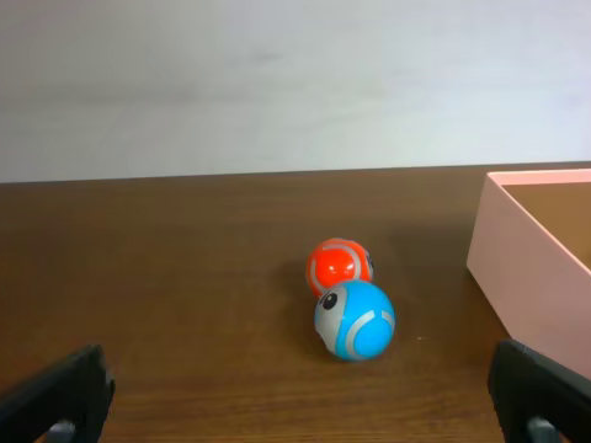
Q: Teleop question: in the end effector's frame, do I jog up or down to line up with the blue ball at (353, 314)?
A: down
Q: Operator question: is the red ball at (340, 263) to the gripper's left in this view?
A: no
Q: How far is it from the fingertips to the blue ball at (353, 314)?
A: 7.3 in
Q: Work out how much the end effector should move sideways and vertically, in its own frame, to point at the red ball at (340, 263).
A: 1.2 in right, then 4.1 in down
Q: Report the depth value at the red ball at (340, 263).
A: 12.9 in
